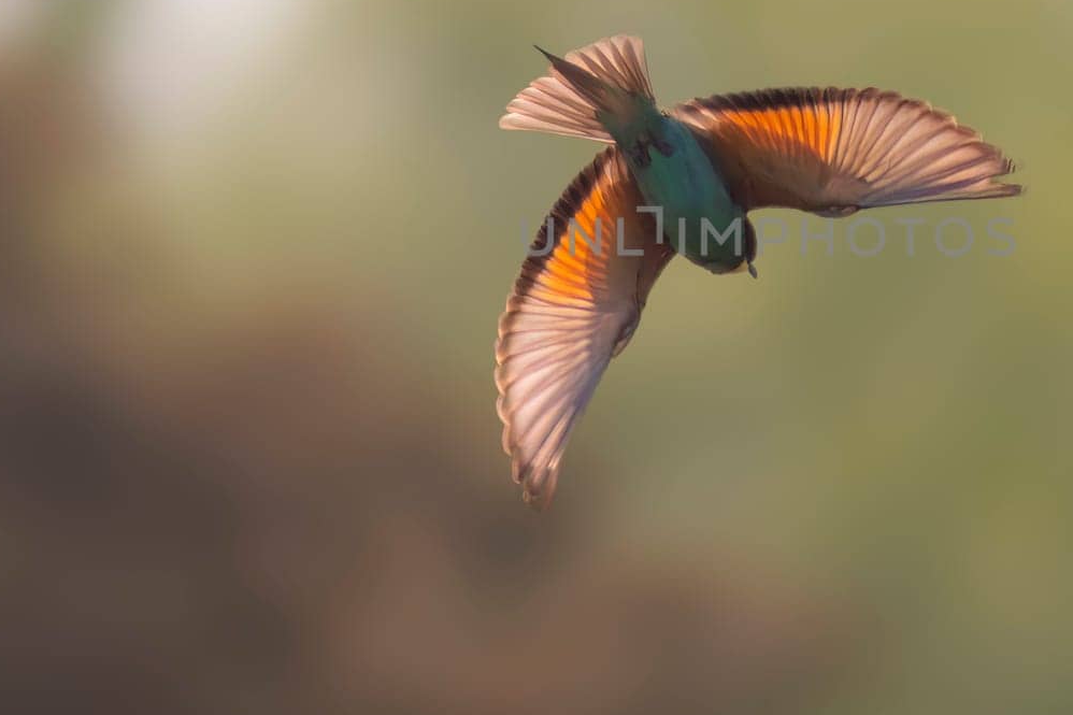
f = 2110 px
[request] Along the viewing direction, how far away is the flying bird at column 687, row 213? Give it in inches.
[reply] 47.0 in, roughly.
